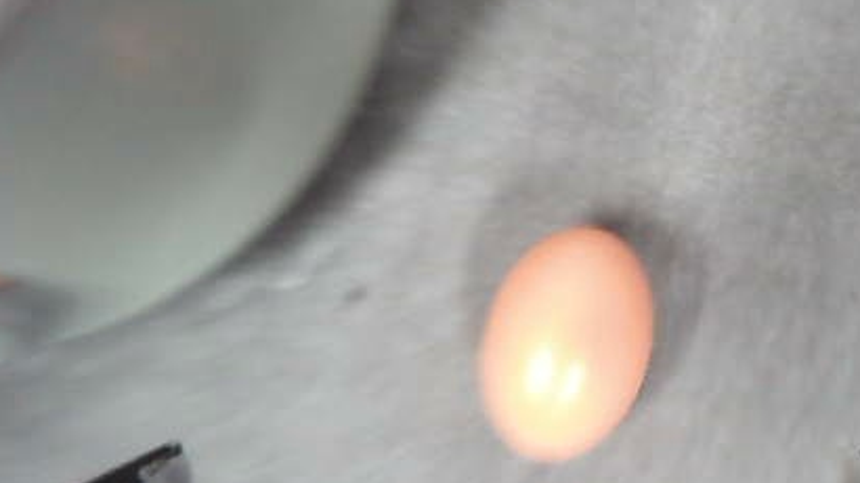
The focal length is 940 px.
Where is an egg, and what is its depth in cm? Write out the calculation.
Location: (567, 343)
Edges: (538, 458), (596, 228)
Apparent size = √((596 − 538)² + (458 − 228)²) = 237 px
Real size ≈ 6.1 cm
Depth = focal length × real size ÷ apparent size = 940 × 6.1 ÷ 237 = 24.2 cm
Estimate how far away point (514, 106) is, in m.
0.279
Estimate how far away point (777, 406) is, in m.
0.254
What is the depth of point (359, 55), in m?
0.251
